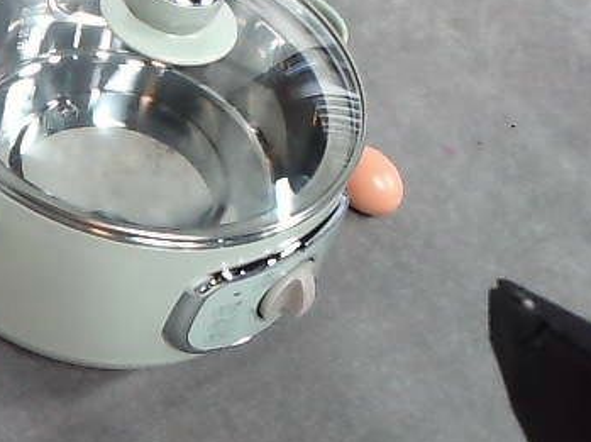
In this photo, the way the knob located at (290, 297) must go, left or right, to reach the pot located at (127, 127) is left.
the on-screen vertical direction for getting the pot located at (127, 127) to the knob is down
For the pot located at (127, 127) to get to the egg, it must be dragged across the image to the right.
Sliding the lid over to the knob would move it in the image in this vertical direction: down.
In this photo, the way the lid must go, left or right, to reach the knob is right.
Distance to the camera of the egg, compared with the knob: farther.
